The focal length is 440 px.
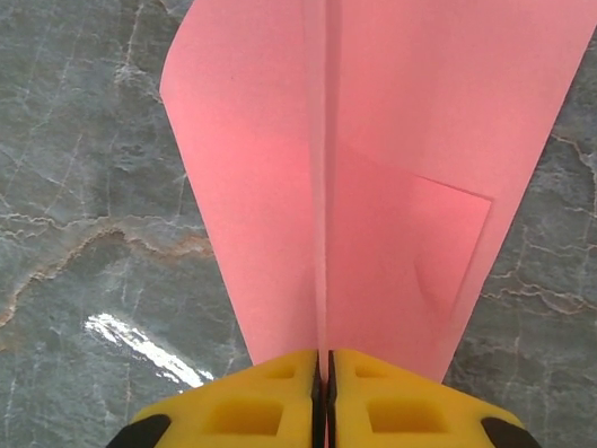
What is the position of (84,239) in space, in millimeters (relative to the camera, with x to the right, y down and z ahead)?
(-56, 4, 118)

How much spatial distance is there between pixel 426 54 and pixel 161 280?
0.280 ft

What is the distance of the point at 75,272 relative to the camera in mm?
118

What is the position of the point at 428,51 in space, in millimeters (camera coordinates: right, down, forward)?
(31, -41, 102)

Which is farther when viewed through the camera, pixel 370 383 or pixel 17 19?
pixel 17 19

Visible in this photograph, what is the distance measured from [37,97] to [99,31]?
0.082 feet

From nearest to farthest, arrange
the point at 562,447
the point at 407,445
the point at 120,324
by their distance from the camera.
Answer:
the point at 407,445
the point at 562,447
the point at 120,324

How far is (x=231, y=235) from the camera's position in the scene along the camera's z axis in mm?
110

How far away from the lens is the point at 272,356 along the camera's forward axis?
0.350 ft

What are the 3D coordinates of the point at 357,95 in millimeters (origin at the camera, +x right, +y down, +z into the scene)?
(14, -31, 105)

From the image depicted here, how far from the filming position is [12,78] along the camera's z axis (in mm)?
126

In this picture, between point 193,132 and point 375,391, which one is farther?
point 193,132

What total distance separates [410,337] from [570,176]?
2.05 inches

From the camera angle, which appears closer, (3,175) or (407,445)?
(407,445)

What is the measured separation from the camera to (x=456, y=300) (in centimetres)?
9.9

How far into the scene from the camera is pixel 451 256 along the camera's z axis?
0.327 ft

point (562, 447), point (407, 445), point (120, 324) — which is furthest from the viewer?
point (120, 324)

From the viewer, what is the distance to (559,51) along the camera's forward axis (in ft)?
0.320

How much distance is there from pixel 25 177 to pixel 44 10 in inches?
1.88

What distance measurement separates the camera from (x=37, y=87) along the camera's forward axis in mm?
124

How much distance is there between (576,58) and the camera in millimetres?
97

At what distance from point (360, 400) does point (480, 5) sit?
3.63 inches
